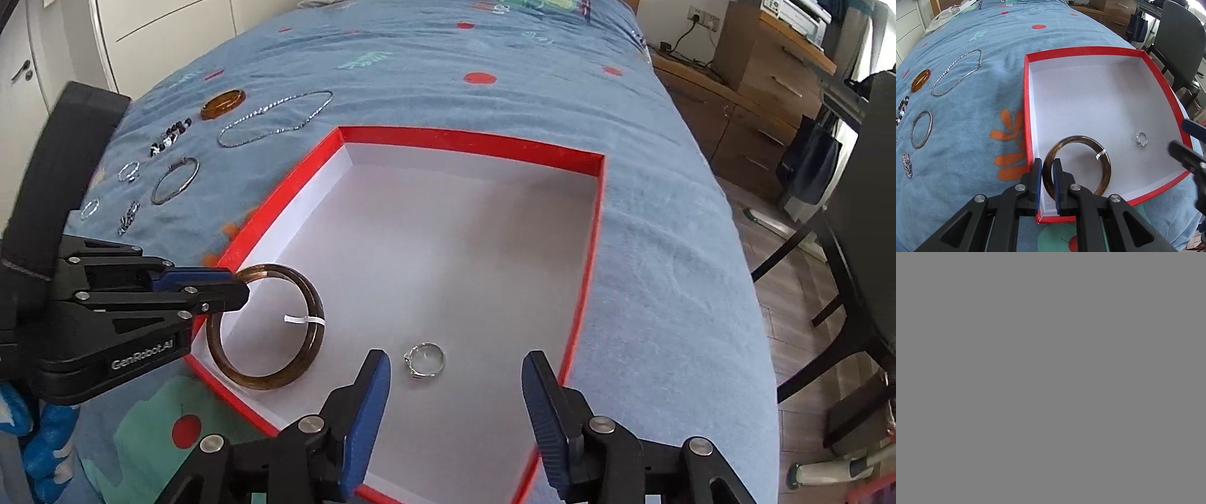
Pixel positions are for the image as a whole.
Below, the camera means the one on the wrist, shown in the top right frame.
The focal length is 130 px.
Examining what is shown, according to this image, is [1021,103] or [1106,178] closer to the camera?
[1106,178]

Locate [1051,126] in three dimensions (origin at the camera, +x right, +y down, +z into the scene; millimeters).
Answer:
(1, 1, 156)

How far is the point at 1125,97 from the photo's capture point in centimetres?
17.1

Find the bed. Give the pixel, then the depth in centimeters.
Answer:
(980, 111), 15.6 centimeters

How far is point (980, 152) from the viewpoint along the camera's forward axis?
0.131 meters

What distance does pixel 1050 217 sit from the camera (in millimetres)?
92

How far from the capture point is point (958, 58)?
9.17 inches

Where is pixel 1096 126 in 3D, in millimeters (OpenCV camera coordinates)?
(56, 1, 155)

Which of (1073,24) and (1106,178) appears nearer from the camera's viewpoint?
(1106,178)

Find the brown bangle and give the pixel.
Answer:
(1077, 165)

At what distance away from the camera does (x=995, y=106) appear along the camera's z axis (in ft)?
0.532

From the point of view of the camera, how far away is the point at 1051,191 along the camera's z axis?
101mm

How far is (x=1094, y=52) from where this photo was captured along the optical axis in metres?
0.178

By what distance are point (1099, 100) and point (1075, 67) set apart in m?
0.070

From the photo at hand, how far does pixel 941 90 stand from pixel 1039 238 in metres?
0.281

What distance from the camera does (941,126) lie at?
0.144 m

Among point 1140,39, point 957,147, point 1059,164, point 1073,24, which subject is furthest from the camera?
point 1140,39

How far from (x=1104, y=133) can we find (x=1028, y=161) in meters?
0.097

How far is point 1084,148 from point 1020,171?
7.2cm
